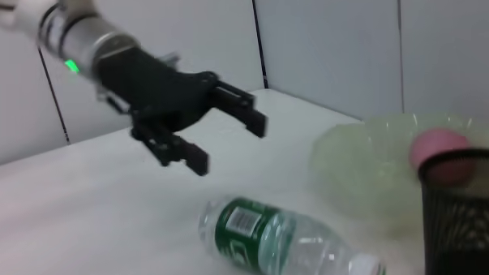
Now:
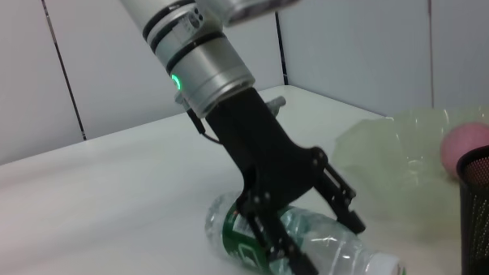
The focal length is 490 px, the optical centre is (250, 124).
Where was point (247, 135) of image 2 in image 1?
moved
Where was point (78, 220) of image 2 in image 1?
[65, 223]
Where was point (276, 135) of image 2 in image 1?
moved
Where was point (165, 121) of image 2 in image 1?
hidden
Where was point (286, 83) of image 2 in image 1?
[266, 86]
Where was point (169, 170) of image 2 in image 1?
[153, 174]
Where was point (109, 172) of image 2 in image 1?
[94, 176]
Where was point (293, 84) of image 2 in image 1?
[274, 88]
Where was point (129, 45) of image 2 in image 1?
hidden
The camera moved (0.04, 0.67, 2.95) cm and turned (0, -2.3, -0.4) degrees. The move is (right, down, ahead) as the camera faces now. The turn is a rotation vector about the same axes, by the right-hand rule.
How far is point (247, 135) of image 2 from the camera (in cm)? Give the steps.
Same point in image 1: it moved, so can't triangulate
Depth ~ 35.7 cm
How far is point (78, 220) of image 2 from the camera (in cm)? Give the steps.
Same point in image 1: (65, 223)
Lens distortion: small
Corrected for the turn = (65, 223) rotated by (0, 2.3, 0.4) degrees = (86, 220)
Shift in x = 86 - 78 = 8 px, too small to triangulate
Depth ~ 59.6 cm
